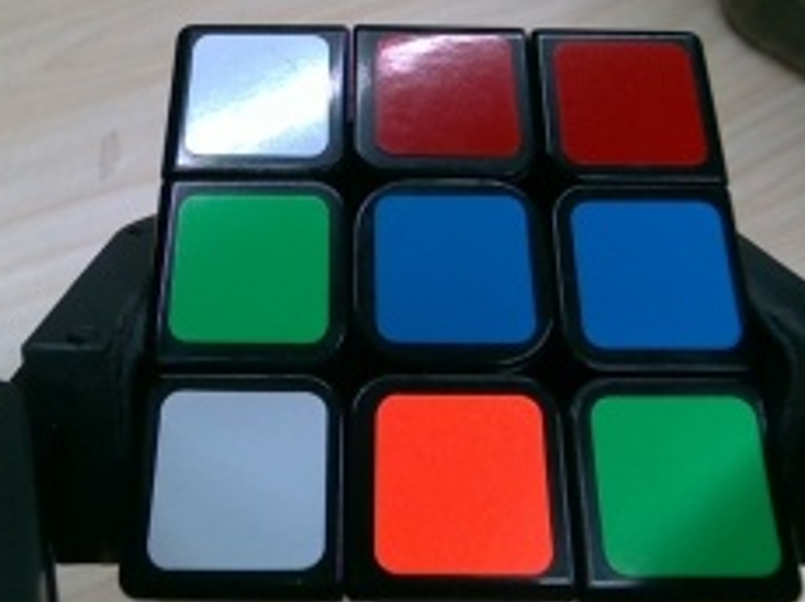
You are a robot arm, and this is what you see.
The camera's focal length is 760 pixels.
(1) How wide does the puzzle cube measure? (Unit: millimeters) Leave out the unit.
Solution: 60
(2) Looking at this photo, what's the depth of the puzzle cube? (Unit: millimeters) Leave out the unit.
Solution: 76
